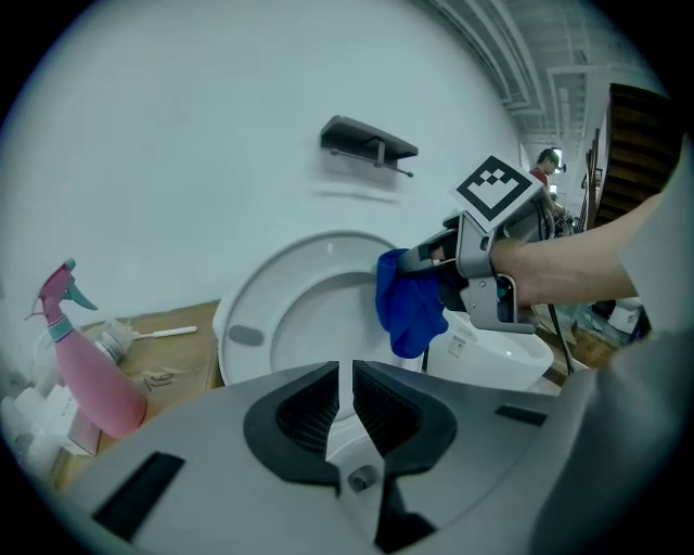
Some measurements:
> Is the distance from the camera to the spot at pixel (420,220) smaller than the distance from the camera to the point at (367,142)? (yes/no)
No
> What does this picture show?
A fisheye view from a gripper shows someone using a second hand-held gripper to hold a blue cloth against a raised white toilet seat, with a pink spray bottle off to the left.
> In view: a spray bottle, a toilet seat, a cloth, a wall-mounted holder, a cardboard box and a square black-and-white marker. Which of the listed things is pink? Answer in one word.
Bottle
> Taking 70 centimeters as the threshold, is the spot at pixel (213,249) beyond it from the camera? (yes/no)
No
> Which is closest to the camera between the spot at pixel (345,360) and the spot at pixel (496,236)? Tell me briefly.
The spot at pixel (496,236), I think.
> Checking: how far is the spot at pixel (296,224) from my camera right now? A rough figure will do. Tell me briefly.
42 centimeters or so.
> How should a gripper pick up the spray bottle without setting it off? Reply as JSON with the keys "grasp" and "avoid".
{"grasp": "close around the body or the narrow neck and keep it upright", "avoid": "squeezing the trigger"}
